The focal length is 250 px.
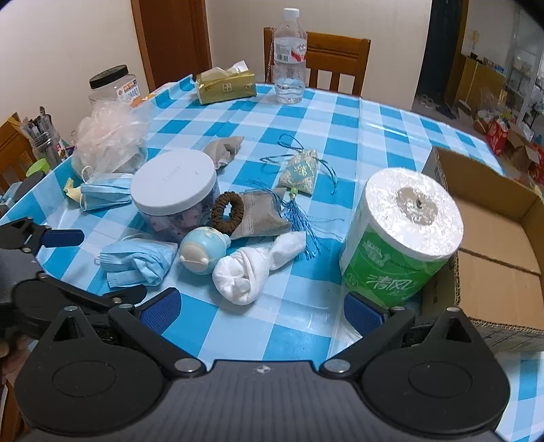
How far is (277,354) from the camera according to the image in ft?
0.676

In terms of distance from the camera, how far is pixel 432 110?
231.4cm

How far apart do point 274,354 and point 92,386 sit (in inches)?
7.24

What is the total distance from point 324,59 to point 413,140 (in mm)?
538

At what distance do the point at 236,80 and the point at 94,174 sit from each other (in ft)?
1.205

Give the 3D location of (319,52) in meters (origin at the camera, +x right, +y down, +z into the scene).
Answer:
(0.197, -0.650, 0.722)

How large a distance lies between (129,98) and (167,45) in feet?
5.922

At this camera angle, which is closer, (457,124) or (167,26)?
(167,26)

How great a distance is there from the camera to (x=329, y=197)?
0.322m

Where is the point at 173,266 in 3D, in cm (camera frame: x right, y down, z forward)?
(-10.0, 3.6, 26.4)

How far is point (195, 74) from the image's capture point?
1.861 metres

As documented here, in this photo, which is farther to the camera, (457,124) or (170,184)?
(457,124)

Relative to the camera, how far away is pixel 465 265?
0.772 feet

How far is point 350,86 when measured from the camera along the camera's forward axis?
1710 millimetres

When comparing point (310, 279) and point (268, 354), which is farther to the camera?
point (310, 279)

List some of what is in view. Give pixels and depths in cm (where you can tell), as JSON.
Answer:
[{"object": "wrapped toilet roll", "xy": [405, 238], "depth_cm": 16.1}, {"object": "tasselled sachet", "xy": [299, 173], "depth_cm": 32.2}, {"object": "grey pouch", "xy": [258, 218], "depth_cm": 27.1}, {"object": "brown hair tie", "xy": [228, 211]}, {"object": "white rolled sock", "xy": [252, 269], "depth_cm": 22.3}, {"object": "round blue toy", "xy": [201, 252], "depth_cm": 22.6}]

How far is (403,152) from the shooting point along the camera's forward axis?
0.393m

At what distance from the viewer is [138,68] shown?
44.34 inches
